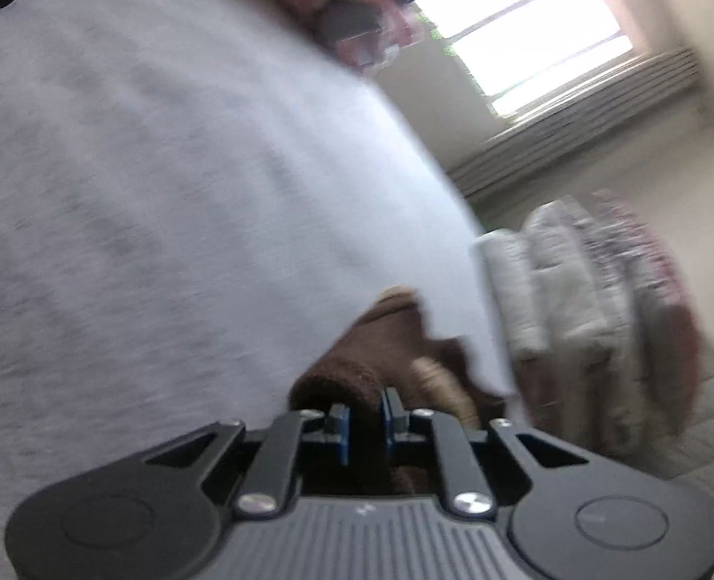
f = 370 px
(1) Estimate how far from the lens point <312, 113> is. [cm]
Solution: 44.7 cm.
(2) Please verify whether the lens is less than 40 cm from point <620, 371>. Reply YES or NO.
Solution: NO.
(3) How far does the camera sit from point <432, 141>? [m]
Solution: 2.186 m.
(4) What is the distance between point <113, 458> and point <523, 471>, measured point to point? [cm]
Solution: 12.0 cm.
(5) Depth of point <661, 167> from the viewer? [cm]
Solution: 172.8 cm.
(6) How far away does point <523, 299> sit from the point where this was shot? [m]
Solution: 0.771 m.
